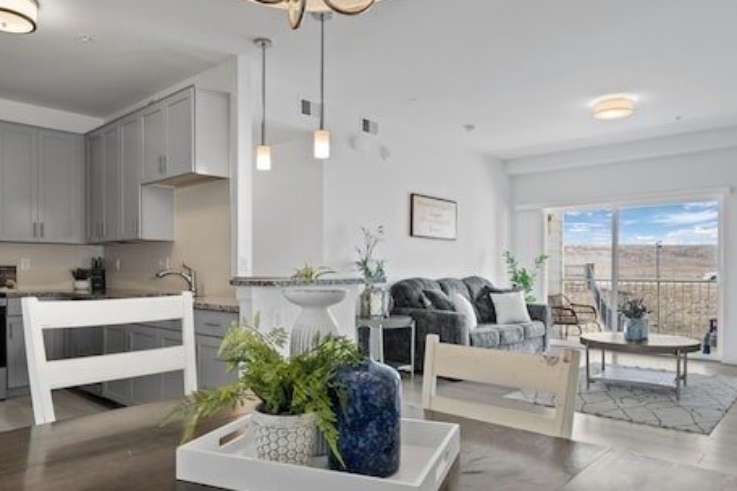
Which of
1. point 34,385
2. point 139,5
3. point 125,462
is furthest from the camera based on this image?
point 139,5

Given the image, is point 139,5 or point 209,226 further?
point 209,226

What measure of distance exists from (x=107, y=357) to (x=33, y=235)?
12.9ft

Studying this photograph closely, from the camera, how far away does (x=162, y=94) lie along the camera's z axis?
4.55 meters

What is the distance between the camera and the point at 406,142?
6221mm

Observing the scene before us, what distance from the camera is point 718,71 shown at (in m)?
4.53

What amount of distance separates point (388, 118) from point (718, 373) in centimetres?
425

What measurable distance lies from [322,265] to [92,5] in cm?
291

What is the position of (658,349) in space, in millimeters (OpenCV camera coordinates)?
(2349, 855, 4486)

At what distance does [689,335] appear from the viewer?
6856 millimetres

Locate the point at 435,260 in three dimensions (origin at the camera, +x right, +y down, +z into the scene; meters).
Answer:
(0.80, 0.20, 6.60)

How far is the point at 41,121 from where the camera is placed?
16.2 ft

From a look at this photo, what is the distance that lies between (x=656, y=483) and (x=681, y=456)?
2.65 m

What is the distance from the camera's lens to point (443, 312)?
5185mm

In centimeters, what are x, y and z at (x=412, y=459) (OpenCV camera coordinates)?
(8, 39, 96)

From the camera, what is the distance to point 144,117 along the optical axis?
439 cm

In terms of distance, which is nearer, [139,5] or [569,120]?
[139,5]

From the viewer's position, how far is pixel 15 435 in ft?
3.64

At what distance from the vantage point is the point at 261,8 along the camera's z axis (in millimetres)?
3194

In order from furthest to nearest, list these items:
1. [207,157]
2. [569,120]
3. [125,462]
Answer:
[569,120]
[207,157]
[125,462]

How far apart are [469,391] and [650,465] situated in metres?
3.73

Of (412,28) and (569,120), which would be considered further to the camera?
(569,120)

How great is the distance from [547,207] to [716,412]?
4138 millimetres
